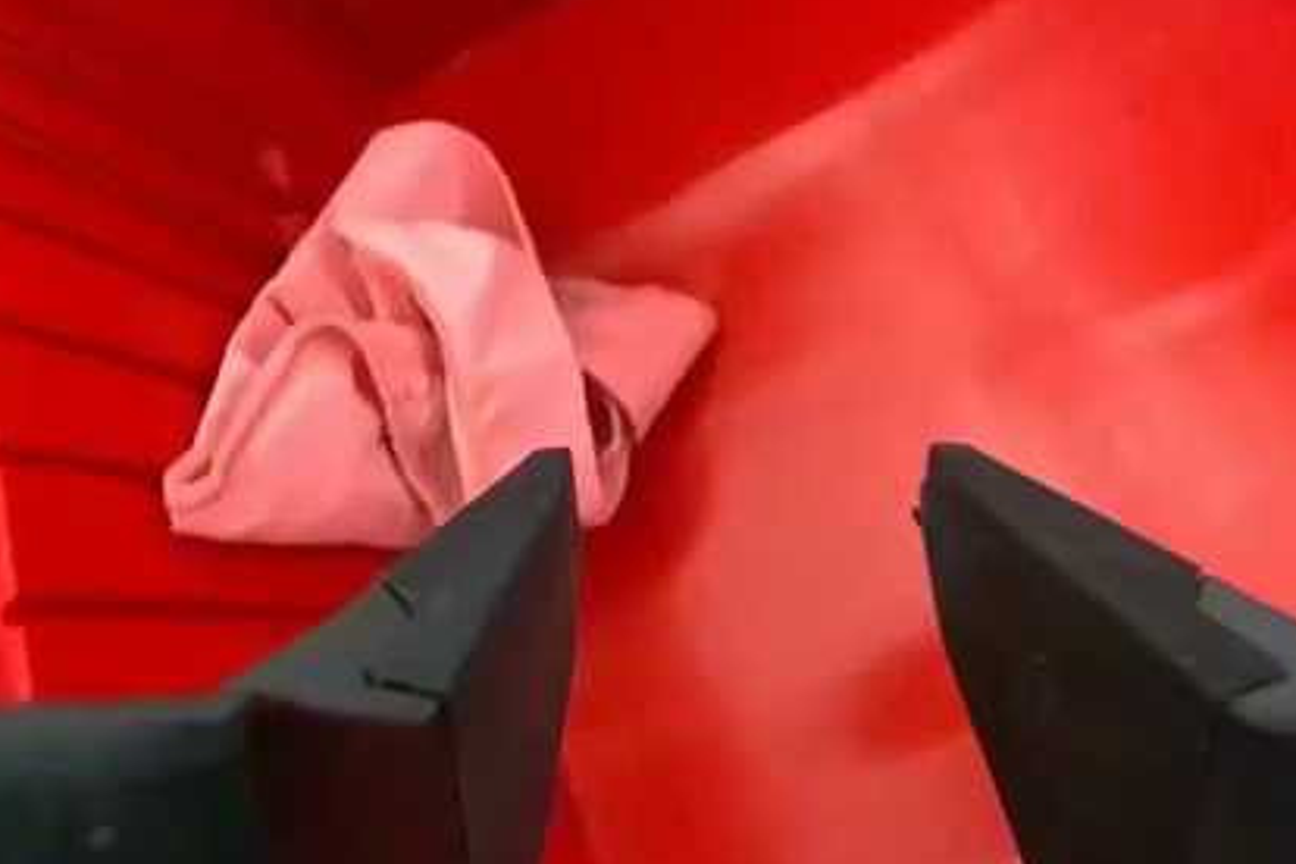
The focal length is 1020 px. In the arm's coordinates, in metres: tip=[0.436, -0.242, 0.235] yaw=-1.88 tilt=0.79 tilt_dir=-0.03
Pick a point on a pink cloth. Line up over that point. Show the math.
Pink cloth: pixel (424, 364)
Spot straight below the gripper: (899, 676)
Error right in the picture ≈ -0.113 m
Error up in the picture ≈ 0.074 m
Picture right, in the arm's axes = (cos(yaw), sin(yaw)) = (cos(-1.88), sin(-1.88)) = (-0.304, -0.953)
Picture up, in the arm's axes = (-sin(yaw), cos(yaw)) = (0.953, -0.304)
Move = error right · picture right + error up · picture up = -0.113 · (-0.304, -0.953) + 0.074 · (0.953, -0.304) = (0.105, 0.085) m
Goal = tip + move = (0.436, -0.242) + (0.105, 0.085) = (0.541, -0.157) m
Length of the move = √(0.105² + 0.085²) = 0.135 m
Lined up already (within 0.02 m)? 0.135 ≥ 0.02, so no
